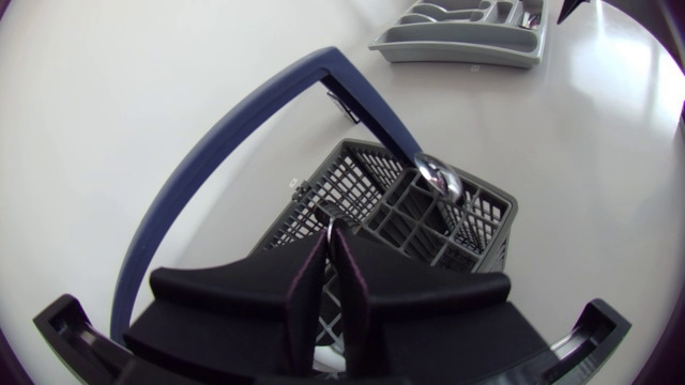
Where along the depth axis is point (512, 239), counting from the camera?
Roughly 17.3 centimetres.
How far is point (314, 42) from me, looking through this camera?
Around 68.6 centimetres.
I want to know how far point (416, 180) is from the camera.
Looks like 13.4 centimetres.
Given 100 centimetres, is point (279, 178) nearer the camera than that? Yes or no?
Yes
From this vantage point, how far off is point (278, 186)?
46.1 centimetres, roughly.
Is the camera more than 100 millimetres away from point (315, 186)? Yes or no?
Yes
